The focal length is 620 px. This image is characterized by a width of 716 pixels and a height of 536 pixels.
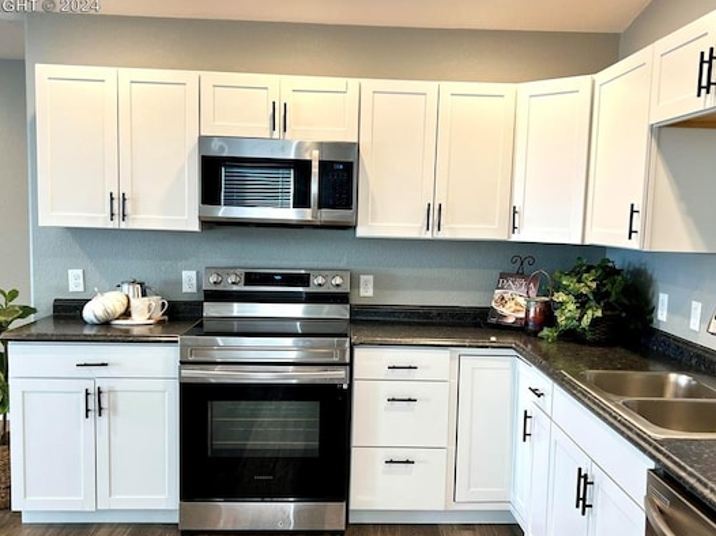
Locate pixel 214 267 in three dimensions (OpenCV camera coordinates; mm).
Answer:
(-762, -2, 3304)

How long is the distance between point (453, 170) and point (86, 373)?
198 cm

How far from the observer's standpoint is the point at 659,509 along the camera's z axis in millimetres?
1447

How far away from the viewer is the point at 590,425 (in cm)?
196

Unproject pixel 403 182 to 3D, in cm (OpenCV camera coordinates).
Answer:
(23, -42, 310)

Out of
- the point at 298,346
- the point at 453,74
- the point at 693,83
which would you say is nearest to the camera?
the point at 693,83

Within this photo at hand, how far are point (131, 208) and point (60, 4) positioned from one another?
1.09 metres

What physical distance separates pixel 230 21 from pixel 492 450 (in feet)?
8.35

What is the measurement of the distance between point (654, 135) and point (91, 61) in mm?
2730

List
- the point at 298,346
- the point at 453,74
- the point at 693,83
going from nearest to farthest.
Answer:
the point at 693,83, the point at 298,346, the point at 453,74

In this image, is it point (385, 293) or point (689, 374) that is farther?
point (385, 293)

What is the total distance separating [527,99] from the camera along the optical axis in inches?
119

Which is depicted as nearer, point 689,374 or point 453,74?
point 689,374

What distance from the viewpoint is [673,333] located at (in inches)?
105

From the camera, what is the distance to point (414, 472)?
291 cm

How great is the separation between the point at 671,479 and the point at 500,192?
1.87 meters

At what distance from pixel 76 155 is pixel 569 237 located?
2.39 m

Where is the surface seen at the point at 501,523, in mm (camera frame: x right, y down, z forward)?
(710, 1261, 3000)

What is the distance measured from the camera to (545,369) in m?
2.39

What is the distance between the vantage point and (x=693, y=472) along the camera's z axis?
4.41ft

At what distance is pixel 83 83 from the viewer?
3.00 m

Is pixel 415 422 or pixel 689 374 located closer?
pixel 689 374

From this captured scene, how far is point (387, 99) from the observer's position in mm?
3059
